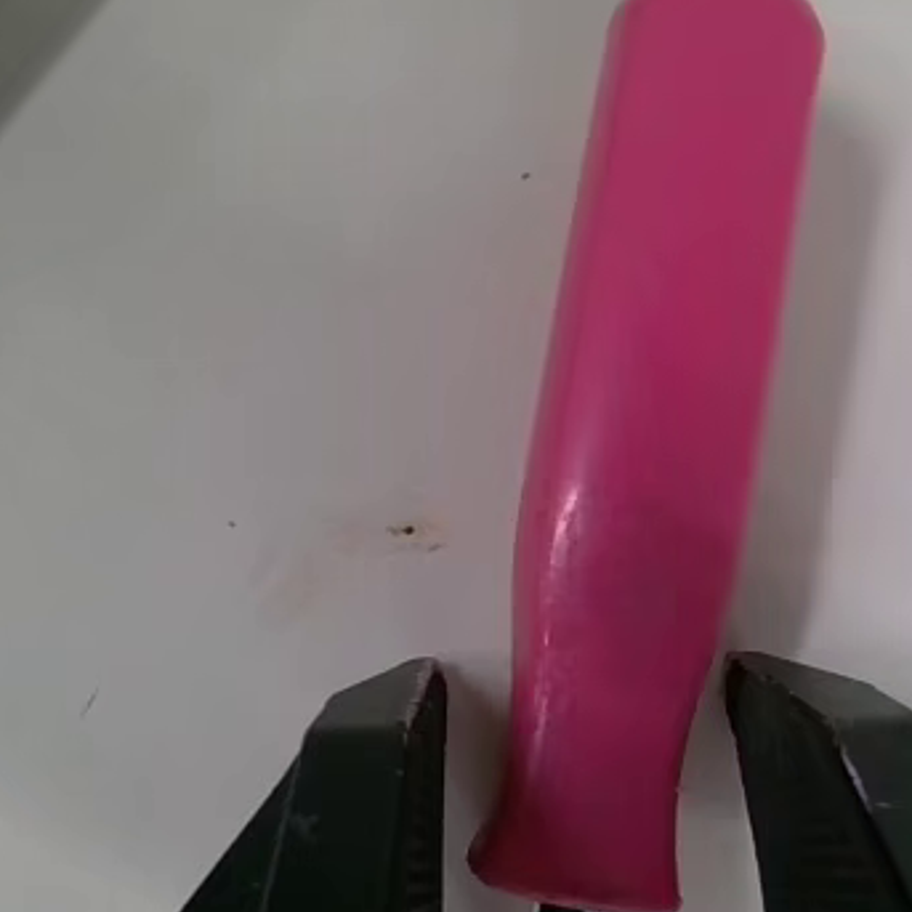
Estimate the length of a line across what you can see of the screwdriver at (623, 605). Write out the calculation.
Real span ≈ 1.9 cm
Edges: (516, 588), (720, 622)
Span in pixels = √((720 - 516)² + (622 - 588)²) = 207 px
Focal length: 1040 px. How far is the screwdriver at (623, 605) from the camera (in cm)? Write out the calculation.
Distance = focal length · real span / span in pixels = 1040 · 1.9 / 207 = 9.5 cm
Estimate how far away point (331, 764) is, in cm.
7.4
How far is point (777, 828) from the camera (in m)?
0.086
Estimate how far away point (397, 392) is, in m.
0.100
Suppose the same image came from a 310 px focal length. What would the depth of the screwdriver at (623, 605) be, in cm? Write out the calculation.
Distance = focal length · real span / span in pixels = 310 · 1.9 / 207 = 2.8 cm
